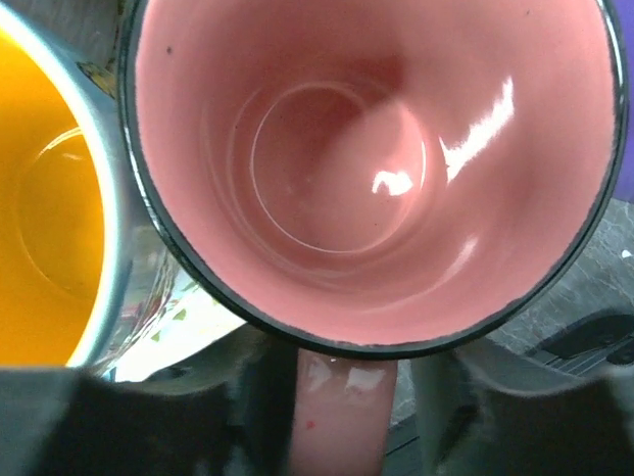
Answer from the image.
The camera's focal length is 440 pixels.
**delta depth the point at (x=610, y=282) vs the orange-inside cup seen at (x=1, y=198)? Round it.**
3 centimetres

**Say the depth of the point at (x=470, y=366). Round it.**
7 centimetres

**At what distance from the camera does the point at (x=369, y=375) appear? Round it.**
9 centimetres

